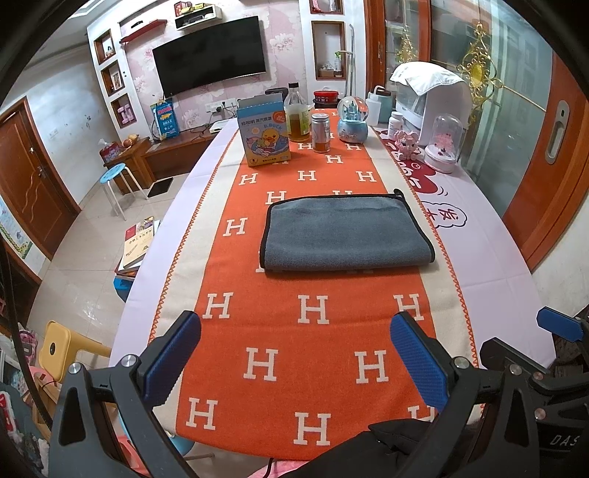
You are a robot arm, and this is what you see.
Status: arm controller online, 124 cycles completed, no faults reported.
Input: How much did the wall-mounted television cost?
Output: I can't tell what the television cost from a photo.
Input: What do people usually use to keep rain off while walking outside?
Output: An umbrella
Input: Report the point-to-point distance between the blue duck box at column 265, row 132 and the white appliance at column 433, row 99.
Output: 52.6cm
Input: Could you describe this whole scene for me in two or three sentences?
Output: A long table in a home is covered with an orange runner patterned with white letter H shapes, and a folded grey cloth with dark edging lies on it. Bottles, a colourful box and other small items are gathered at the far end, with a television on the wall beyond. Two dark gripper arms with blue pads reach in from the lower part of the view.
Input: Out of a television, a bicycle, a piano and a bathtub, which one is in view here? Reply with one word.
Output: Television
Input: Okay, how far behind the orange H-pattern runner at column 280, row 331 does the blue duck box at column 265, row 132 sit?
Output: 22.0cm
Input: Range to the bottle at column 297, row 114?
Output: 60.6cm
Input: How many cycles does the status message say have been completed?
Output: The status message says 124 cycles have been completed.
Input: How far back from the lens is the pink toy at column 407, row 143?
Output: 54.6cm
